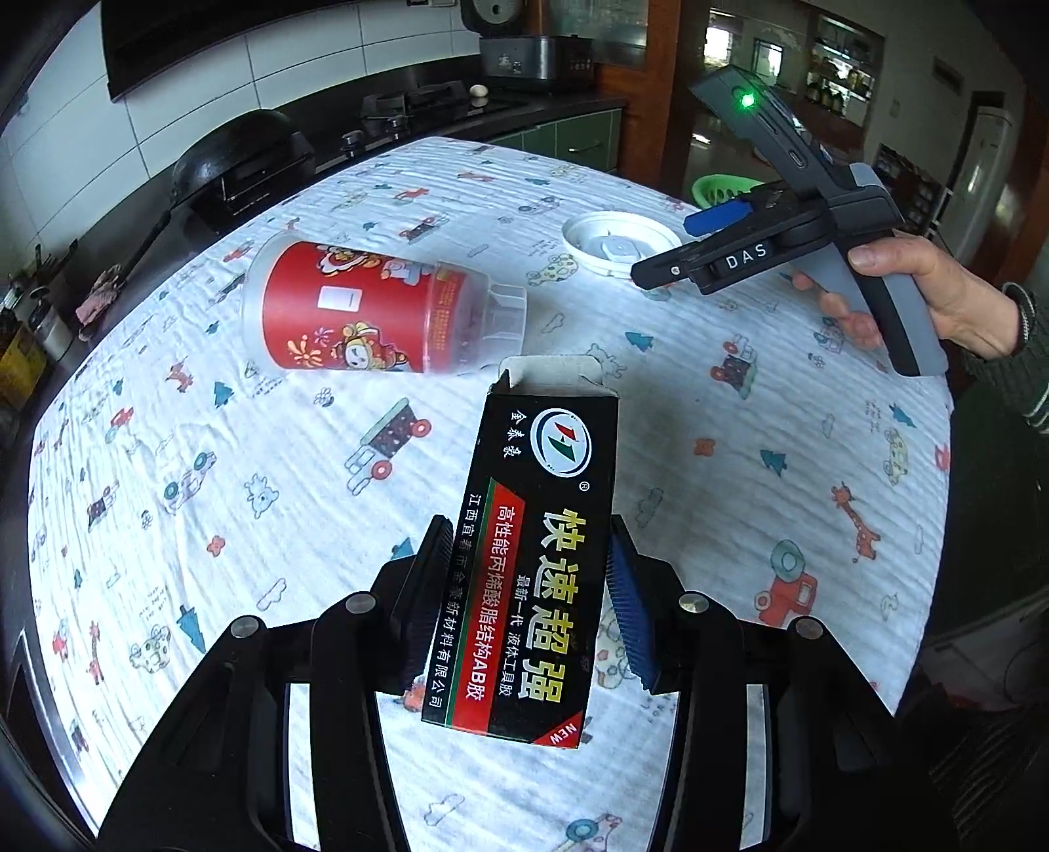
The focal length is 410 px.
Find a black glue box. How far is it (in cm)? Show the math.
Pixel: (538, 518)
Endpoints: (455, 549), (604, 569)
Apparent size = √((604 - 455)² + (569 - 549)²) = 150 px
Real size ≈ 4.0 cm
Depth = focal length · real size / apparent size = 410 · 4.0 / 150 = 10.9 cm
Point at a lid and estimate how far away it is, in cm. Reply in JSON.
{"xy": [617, 246], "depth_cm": 29.7}
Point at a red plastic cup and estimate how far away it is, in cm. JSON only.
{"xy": [368, 309], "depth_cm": 18.0}
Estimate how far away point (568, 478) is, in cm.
11.7
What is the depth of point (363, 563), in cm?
16.9
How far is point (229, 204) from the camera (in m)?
0.494
